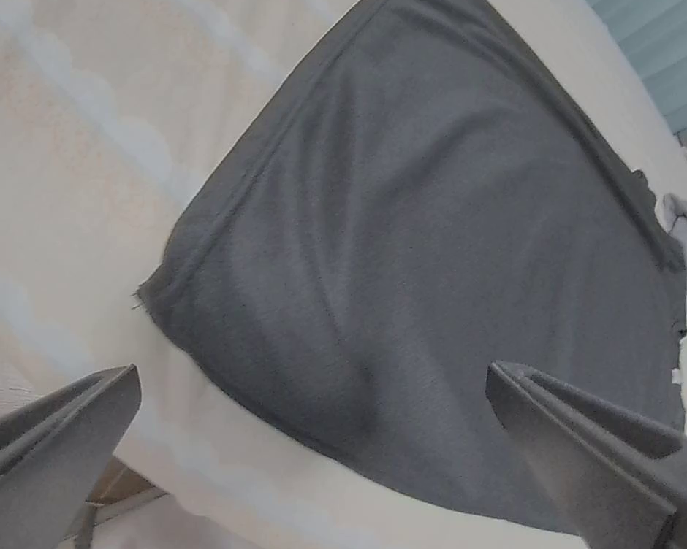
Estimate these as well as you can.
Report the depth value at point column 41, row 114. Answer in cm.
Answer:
It's roughly 10.8 centimetres from the lens.
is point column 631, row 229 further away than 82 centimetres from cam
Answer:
no
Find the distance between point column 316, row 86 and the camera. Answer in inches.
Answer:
It's about 7.1 inches away.
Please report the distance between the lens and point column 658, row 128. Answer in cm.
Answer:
I'd say 85.8 centimetres.
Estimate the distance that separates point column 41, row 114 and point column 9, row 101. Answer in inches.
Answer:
Looks like 0.6 inches.
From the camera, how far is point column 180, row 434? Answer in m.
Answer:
0.127 metres, roughly.
